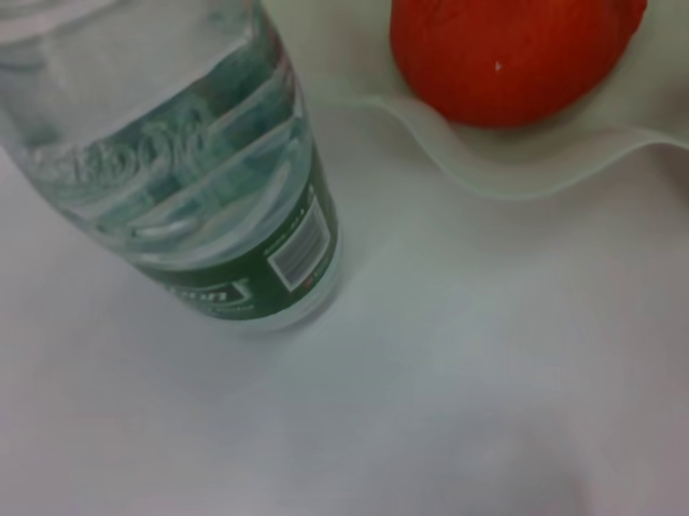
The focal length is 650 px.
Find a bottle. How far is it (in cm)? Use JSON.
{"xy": [204, 182], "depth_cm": 12.6}
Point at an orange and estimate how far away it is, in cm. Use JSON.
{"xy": [506, 53], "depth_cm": 19.7}
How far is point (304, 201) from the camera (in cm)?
15.7
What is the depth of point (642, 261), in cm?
22.3
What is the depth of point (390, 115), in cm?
25.2
